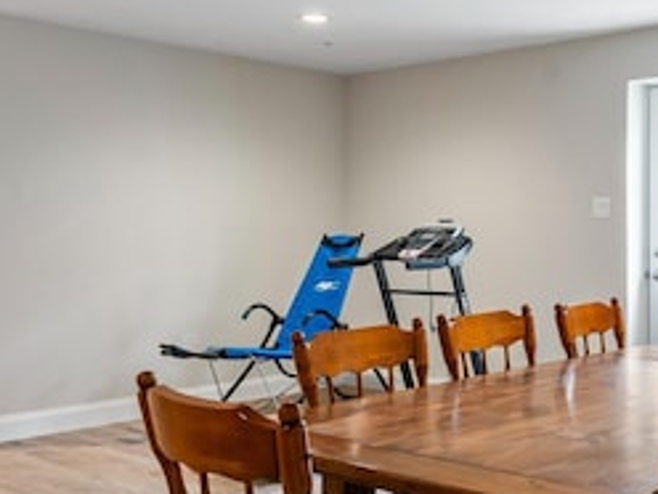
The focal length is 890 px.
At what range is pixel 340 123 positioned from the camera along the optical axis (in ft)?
22.9

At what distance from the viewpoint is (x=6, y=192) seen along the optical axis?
541 centimetres

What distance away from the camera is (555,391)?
2.36 metres

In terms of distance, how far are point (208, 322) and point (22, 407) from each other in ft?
4.07

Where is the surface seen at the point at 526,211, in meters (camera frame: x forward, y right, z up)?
(5.66, 1.28, 0.23)

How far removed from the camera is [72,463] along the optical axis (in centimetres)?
489

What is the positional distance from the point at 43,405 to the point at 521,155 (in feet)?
10.5

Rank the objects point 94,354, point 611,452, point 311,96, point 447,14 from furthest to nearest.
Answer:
point 311,96 → point 94,354 → point 447,14 → point 611,452

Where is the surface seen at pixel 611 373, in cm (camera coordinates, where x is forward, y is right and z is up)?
(263, 86, -39)

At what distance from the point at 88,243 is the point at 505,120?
2.65 metres

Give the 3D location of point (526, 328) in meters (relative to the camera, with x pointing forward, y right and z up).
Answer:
(2.77, 0.63, -0.26)

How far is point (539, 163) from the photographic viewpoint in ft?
18.3

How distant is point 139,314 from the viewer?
19.5 ft

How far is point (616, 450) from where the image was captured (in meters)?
1.74

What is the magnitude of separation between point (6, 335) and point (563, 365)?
3.61 metres

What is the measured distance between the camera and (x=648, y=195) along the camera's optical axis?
5.09 m

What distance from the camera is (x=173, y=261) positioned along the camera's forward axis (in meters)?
6.09

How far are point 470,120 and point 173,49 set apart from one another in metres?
1.96

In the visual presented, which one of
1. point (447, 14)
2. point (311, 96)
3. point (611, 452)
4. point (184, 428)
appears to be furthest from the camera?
point (311, 96)

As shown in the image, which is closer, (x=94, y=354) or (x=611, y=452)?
(x=611, y=452)

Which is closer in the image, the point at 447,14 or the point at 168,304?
the point at 447,14

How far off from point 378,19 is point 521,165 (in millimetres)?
1356

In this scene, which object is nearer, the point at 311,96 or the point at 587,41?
the point at 587,41
